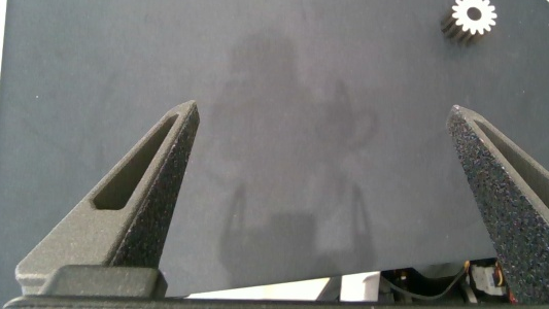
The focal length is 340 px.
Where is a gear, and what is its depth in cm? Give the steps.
Position in the image: (468, 22)
Edge pixels: (452, 8), (487, 31)
Span in pixels = √((487 − 452)² + (31 − 8)²) = 42 px
Actual span ≈ 4.0 cm
Distance = focal length × actual span ÷ span in pixels = 340 × 4.0 ÷ 42 = 32.4 cm
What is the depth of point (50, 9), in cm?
33.3
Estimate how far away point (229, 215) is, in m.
0.296
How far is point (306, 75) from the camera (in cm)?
32.7
